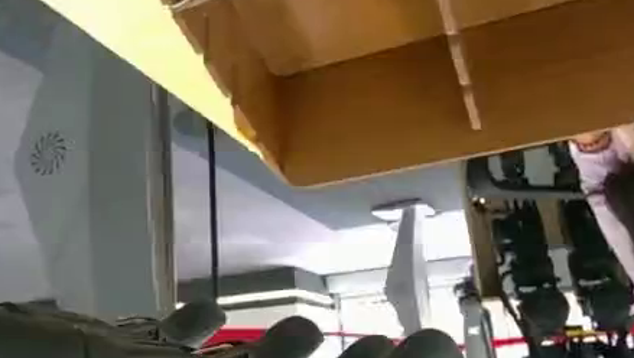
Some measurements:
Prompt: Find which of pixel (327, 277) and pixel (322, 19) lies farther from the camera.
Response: pixel (327, 277)

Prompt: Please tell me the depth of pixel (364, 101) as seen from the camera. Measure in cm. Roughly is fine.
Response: 30

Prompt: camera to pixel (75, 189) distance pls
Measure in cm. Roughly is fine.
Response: 117

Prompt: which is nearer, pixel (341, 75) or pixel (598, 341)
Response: pixel (341, 75)

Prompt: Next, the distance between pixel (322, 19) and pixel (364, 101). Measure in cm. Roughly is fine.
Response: 4

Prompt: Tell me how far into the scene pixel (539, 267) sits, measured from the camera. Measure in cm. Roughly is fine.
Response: 186

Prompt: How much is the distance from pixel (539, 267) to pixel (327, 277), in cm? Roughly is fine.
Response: 394

